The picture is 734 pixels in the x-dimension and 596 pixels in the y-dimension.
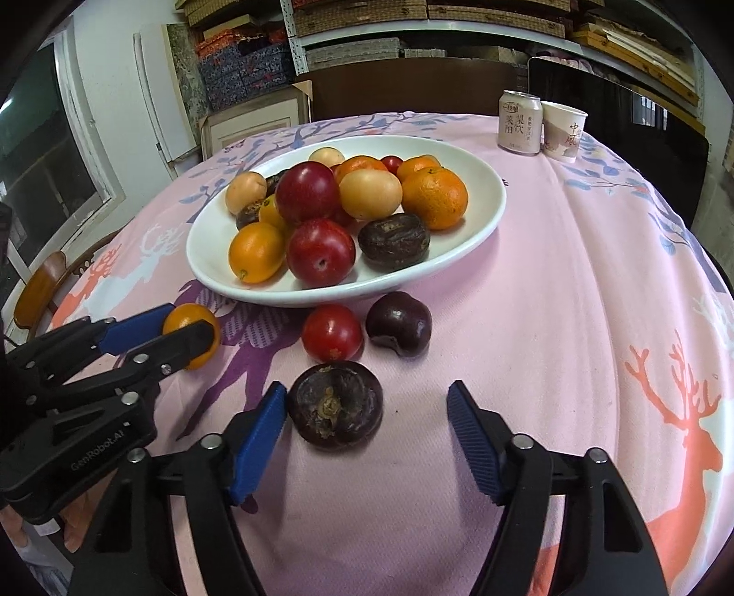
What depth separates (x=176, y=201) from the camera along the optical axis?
350 millimetres

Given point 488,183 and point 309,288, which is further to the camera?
point 488,183

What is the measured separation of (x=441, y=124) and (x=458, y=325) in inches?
16.63

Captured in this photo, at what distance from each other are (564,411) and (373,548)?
4.10 inches

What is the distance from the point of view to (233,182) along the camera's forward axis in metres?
0.221

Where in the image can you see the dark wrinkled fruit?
[337, 404]

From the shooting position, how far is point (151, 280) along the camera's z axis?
22.6 centimetres

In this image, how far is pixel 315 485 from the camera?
10.5 centimetres

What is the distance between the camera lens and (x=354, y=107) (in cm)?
91.7

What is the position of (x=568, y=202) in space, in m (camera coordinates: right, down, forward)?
(0.201, -0.112, 0.217)

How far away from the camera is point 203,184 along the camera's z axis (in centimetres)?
38.0

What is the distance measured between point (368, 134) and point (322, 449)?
44.9 centimetres

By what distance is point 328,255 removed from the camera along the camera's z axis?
14.4 centimetres

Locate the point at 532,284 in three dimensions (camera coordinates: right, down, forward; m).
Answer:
(0.104, -0.019, 0.158)

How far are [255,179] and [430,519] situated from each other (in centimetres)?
27.4

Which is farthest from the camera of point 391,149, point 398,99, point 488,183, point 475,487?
point 398,99

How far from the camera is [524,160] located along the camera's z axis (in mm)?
291

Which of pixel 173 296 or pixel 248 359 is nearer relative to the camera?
pixel 248 359
